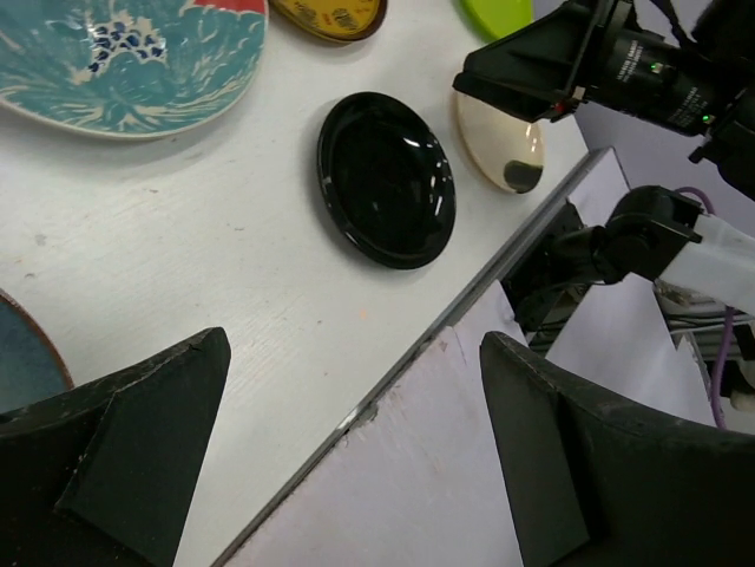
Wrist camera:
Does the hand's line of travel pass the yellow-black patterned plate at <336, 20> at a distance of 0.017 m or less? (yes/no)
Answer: No.
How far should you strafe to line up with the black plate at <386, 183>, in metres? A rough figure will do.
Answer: Right: 0.02 m.
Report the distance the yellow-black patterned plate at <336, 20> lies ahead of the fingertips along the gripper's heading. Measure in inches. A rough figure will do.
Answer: Around 13 in.
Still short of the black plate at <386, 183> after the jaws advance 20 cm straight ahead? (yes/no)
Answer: Yes.
